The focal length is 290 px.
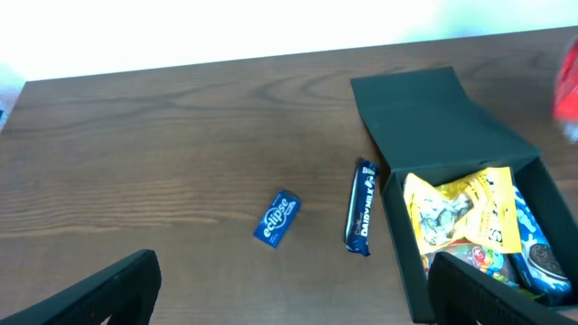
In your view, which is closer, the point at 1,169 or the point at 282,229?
the point at 282,229

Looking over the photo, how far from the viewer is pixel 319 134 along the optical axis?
520mm

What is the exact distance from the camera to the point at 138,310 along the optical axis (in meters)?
0.09

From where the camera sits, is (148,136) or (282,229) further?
(148,136)

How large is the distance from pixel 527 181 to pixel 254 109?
44.7 centimetres

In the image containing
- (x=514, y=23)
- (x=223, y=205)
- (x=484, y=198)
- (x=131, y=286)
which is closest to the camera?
(x=131, y=286)

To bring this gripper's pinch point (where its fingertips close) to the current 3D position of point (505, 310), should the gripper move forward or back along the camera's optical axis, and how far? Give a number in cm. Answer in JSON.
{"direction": "back", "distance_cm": 3.4}

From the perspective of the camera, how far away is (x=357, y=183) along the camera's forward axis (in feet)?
1.49

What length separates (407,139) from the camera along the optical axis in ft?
1.48

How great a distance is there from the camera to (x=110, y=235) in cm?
46.2

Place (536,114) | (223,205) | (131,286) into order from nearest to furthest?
(131,286) < (223,205) < (536,114)

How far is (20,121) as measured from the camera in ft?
1.94

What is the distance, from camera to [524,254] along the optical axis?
0.37 m

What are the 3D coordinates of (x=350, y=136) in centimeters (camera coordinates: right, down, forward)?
(10.4, -4.6, 51.3)

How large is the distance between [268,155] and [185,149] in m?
0.15

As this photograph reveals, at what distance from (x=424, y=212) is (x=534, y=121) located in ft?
0.98

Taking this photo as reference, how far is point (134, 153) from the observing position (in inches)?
20.94

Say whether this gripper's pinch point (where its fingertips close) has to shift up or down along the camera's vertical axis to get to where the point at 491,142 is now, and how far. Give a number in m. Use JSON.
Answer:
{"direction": "up", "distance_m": 0.064}

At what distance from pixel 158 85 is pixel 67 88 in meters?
0.21

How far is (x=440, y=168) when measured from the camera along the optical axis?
0.39 meters

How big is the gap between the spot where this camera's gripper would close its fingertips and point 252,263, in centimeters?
35.4

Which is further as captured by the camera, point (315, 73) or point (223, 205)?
point (315, 73)

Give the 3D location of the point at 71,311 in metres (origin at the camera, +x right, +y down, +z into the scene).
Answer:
(-0.046, 0.031, 0.061)

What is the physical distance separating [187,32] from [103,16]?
0.497 feet

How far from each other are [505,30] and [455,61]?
0.497 feet

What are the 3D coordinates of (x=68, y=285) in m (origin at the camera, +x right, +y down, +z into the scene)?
(-0.331, 0.182, 0.430)

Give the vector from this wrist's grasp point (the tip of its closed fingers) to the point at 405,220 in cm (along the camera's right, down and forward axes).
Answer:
(14.7, 4.1, 28.1)
